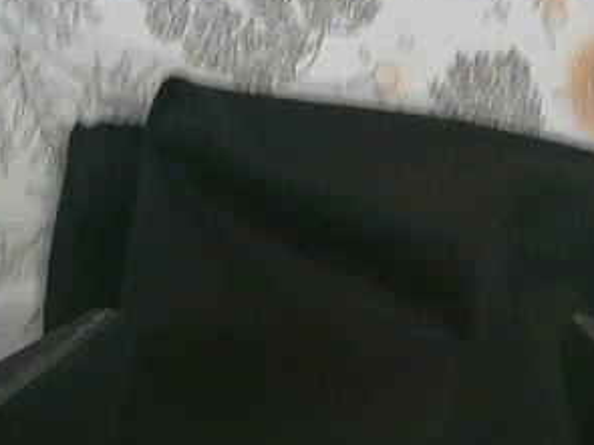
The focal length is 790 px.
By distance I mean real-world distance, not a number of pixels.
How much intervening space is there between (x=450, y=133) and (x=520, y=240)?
0.133 feet

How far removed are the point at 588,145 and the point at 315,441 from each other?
152mm

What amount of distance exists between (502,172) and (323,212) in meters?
0.063

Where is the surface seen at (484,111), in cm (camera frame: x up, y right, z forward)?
(3.8, 6.5, 26.9)

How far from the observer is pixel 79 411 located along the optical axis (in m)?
0.126

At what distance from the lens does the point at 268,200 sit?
218 mm

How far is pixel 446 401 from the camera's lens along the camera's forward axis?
23.9cm

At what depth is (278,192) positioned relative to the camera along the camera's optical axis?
0.218m

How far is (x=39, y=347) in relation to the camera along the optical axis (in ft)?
0.403

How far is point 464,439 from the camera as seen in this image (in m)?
0.240

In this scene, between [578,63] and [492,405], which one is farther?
[578,63]

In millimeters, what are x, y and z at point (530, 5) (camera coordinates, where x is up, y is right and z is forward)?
(78, 84, 280)

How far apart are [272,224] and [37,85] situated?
72mm

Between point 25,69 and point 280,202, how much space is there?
0.075m

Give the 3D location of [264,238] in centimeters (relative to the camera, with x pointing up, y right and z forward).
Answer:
(-0.4, -0.8, 21.9)

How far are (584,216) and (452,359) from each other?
6.5 cm

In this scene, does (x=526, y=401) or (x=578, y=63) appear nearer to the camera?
(x=526, y=401)

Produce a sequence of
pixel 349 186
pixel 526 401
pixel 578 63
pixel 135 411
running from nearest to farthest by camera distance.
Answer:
1. pixel 135 411
2. pixel 349 186
3. pixel 526 401
4. pixel 578 63

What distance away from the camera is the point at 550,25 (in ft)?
0.929

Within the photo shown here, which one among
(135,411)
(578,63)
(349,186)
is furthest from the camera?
(578,63)

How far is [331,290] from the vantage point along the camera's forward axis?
22.6 cm

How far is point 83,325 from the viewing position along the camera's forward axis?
0.447ft

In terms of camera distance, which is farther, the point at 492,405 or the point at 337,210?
the point at 492,405
